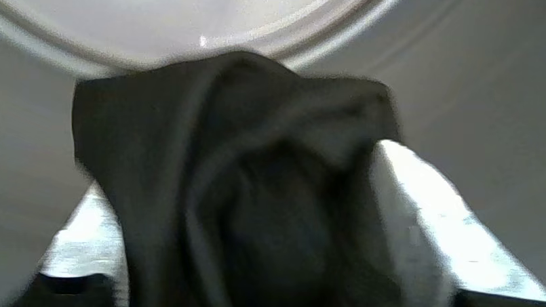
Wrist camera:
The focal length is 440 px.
### What distance separates point column 279, row 27 from the camera (centimeters)?
Roughly 56.6cm.

### Estimate, in the real 3D scene, the distance from point column 155, row 36 to point column 289, row 34. [centimeters]
Approximately 16.6cm.

### Quick sanity check: point column 165, row 49 more than 110cm out from the camera?
no

### Estimate how far from the lens point column 289, row 34 is. [centimeters]
The depth is 56.5cm.

